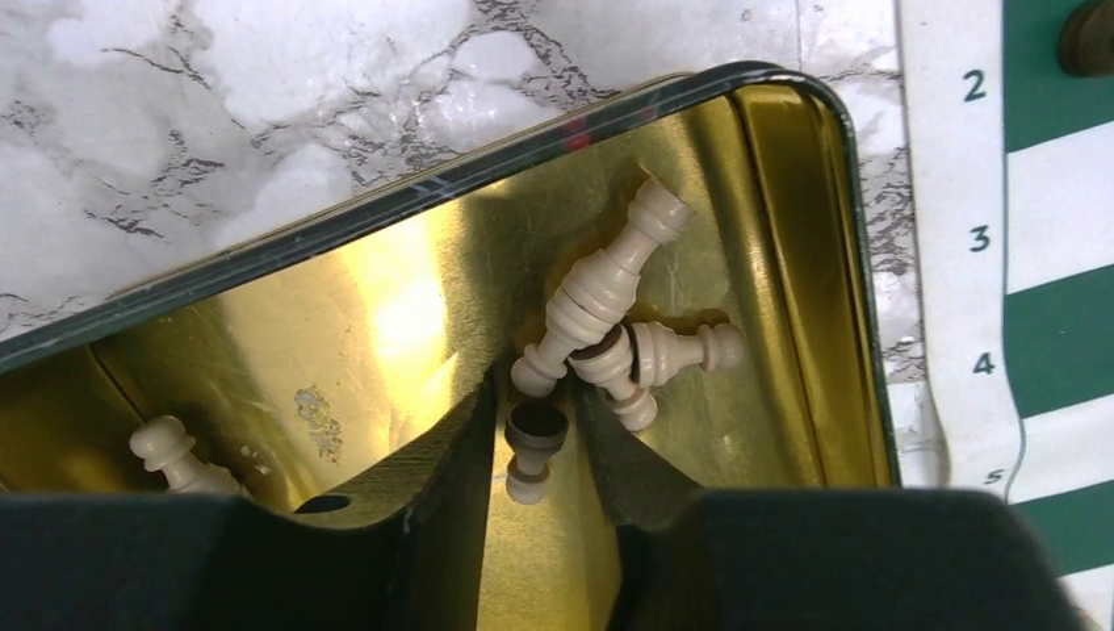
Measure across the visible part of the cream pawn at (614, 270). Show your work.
Actual size ≈ 5.9 cm
Endpoints: (518, 387), (676, 197)
Apparent size = √((676 - 518)² + (387 - 197)²) = 247 px
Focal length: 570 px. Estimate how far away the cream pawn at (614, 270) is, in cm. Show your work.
Depth = focal length · actual size / apparent size = 570 · 5.9 / 247 = 13.6 cm
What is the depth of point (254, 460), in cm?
15.7
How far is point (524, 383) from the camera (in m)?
0.142
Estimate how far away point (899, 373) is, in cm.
15.7
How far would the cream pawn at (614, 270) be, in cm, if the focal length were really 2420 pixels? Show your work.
Depth = focal length · actual size / apparent size = 2420 · 5.9 / 247 = 57.8 cm
